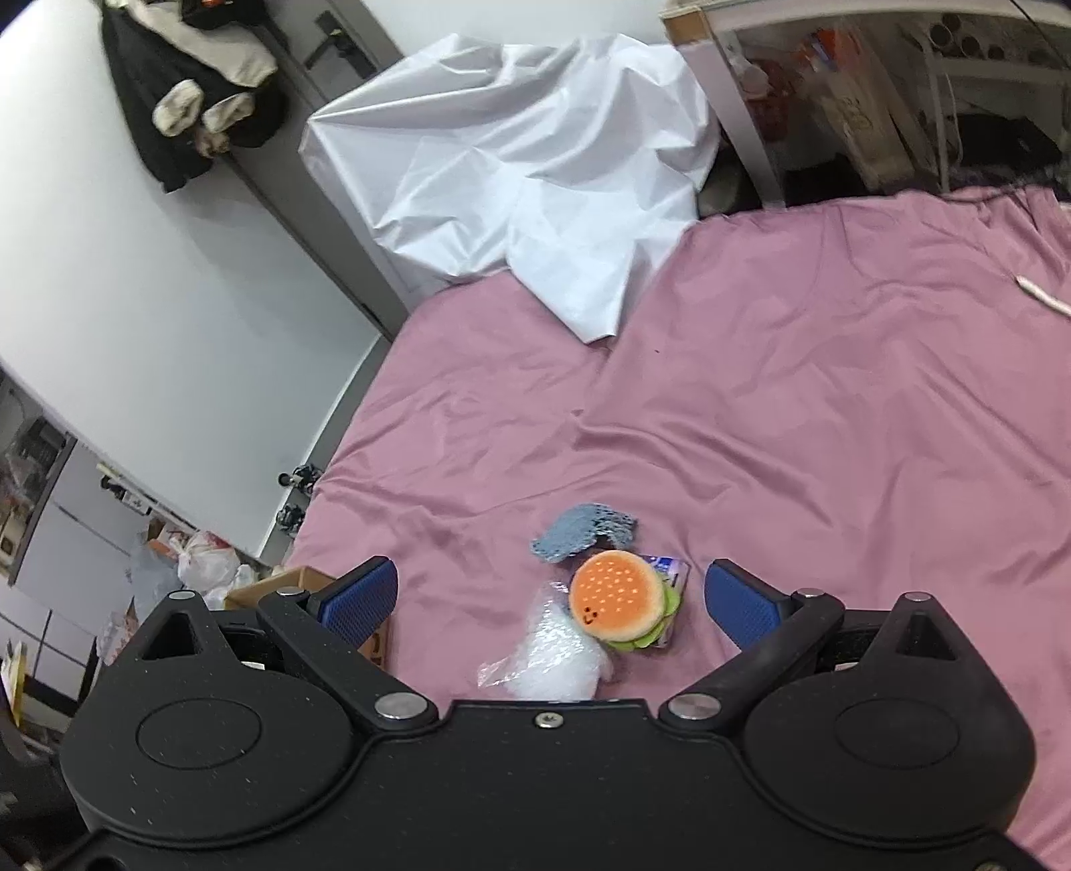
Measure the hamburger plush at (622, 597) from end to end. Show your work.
Actual span ≈ 4.5 cm
Endpoints: (596, 637), (646, 562)
Apparent span = √((646 − 596)² + (637 − 562)²) = 90 px
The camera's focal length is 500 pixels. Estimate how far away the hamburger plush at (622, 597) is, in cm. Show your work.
Depth = focal length × actual span ÷ apparent span = 500 × 4.5 ÷ 90 = 25.0 cm
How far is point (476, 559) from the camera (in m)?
0.37
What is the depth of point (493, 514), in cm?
38.2
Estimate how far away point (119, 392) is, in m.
0.93
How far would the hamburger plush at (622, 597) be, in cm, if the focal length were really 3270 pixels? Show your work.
Depth = focal length × actual span ÷ apparent span = 3270 × 4.5 ÷ 90 = 163.5 cm
